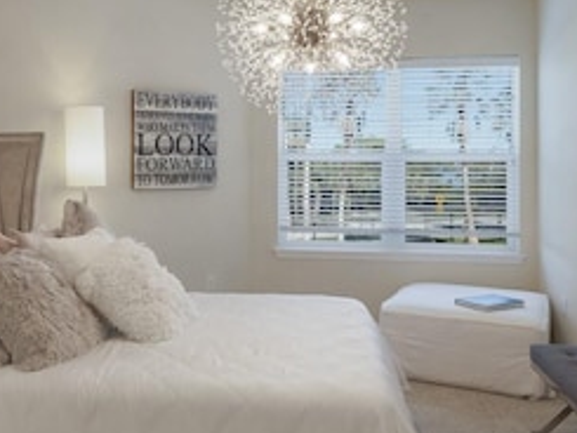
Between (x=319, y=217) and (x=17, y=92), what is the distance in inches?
98.3

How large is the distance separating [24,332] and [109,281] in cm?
44

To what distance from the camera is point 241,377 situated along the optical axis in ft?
7.70

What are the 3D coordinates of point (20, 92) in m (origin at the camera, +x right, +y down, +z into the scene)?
(-1.71, -0.79, 4.43)

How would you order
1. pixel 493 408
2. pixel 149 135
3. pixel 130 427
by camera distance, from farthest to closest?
pixel 149 135, pixel 493 408, pixel 130 427

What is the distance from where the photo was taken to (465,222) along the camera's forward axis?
224 inches

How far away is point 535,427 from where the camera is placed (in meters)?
3.96

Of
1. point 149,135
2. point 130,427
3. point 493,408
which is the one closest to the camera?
point 130,427

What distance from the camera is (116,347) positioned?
2.63m

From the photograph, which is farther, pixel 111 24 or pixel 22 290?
pixel 111 24

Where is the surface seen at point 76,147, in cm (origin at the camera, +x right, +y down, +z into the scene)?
(-132, -44, 436)

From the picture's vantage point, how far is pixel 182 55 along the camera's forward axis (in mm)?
5205

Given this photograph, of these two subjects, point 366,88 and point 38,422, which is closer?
point 38,422

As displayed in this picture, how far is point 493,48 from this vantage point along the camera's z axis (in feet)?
18.0

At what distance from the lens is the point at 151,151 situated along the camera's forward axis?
503 cm

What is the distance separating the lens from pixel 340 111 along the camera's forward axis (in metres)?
5.70

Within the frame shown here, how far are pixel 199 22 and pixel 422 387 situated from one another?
2957 millimetres

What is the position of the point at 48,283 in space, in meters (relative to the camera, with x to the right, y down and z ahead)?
(-0.87, 0.24, 2.58)

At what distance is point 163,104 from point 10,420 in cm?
318

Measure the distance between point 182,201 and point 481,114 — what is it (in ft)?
7.72

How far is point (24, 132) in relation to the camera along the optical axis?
420 cm

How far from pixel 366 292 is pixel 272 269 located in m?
0.74

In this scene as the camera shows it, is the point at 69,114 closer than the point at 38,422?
No
